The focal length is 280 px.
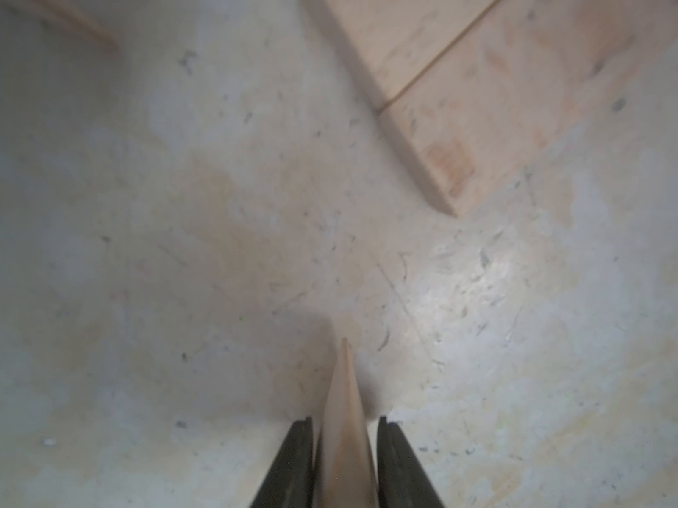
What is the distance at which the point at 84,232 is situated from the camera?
73 millimetres

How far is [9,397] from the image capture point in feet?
0.273

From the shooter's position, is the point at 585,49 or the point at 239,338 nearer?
the point at 585,49

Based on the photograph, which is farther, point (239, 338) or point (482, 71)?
point (239, 338)

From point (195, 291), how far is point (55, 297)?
38 mm

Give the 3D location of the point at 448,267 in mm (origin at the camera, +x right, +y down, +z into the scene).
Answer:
(32, 4, 83)

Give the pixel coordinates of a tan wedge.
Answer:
(345, 386)

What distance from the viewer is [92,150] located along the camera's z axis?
0.068 metres

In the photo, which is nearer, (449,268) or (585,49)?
(585,49)

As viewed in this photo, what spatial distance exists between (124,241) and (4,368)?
0.180 feet

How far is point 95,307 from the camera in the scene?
0.078 metres

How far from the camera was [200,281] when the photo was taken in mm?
79

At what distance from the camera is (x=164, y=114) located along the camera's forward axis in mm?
67

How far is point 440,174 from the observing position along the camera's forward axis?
2.45 inches

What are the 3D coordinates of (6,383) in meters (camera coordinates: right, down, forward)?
(-0.100, 0.036, 0.082)

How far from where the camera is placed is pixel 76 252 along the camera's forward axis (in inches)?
2.90

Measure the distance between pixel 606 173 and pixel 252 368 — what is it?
112 millimetres

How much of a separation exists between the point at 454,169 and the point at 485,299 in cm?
4.3
